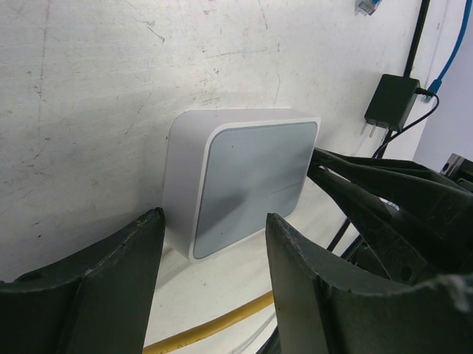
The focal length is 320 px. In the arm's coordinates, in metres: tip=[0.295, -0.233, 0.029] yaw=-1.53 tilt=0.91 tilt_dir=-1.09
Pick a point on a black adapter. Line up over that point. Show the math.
Black adapter: pixel (392, 101)
Going straight down, the gripper lands at: (213, 217)
Error right in the picture ≈ 0.257 m
Error up in the picture ≈ -0.003 m
Picture right, in the arm's axes = (cos(yaw), sin(yaw)) = (cos(-1.53), sin(-1.53)) = (0.041, -0.999)
Picture up, in the arm's axes = (-sin(yaw), cos(yaw)) = (0.999, 0.041)
Move = error right * picture right + error up * picture up = 0.257 * (0.041, -0.999) + (-0.003) * (0.999, 0.041) = (0.008, -0.257) m
New position = tip + move = (0.295, -0.233) + (0.008, -0.257) = (0.303, -0.490) m
Distance to move = sqrt(0.008^2 + (-0.257)^2) = 0.257 m
Lined up to begin with (within 0.02 m)? 0.257 >= 0.02, so no
